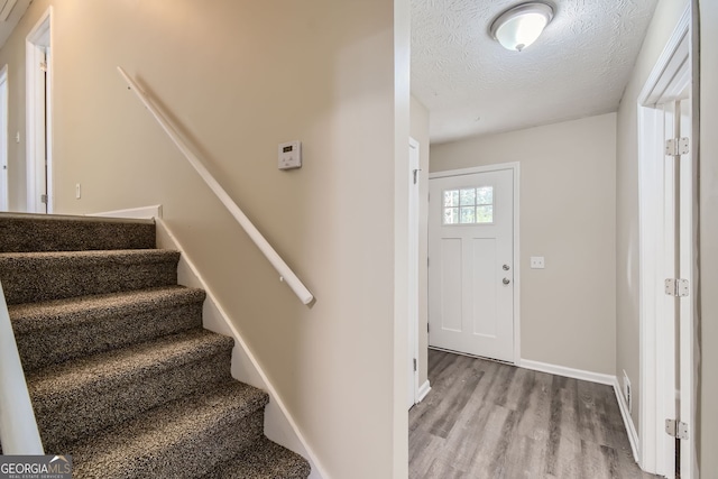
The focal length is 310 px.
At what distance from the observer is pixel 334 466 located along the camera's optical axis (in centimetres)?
119

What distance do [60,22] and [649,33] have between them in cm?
415

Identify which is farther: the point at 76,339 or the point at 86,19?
the point at 86,19

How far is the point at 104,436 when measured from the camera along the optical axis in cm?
106

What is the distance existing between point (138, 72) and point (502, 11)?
7.19 ft

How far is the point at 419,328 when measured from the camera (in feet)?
8.19

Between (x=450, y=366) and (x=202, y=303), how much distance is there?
2.48 m

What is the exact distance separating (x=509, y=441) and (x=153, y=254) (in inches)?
94.0

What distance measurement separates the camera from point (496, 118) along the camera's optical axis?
2838 millimetres

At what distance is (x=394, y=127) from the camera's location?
3.37 feet

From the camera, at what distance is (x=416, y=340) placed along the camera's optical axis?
247cm

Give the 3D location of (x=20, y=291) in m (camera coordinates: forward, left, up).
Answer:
(1.29, 1.41, -0.22)

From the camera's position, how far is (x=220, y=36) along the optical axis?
61.1 inches

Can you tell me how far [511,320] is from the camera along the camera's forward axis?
124 inches

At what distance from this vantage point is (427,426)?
2.11 meters

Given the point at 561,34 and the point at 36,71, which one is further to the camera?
the point at 36,71

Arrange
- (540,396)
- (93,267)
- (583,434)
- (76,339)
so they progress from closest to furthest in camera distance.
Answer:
(76,339) → (93,267) → (583,434) → (540,396)

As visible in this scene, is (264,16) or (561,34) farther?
(561,34)

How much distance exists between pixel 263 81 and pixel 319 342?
3.79 ft

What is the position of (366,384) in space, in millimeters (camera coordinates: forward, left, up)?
(1099, -26, -513)

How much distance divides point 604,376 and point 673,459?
1.18 m

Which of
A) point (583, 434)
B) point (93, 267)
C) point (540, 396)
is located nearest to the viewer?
point (93, 267)

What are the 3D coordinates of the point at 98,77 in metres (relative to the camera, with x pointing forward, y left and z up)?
(2.26, 1.90, 1.18)
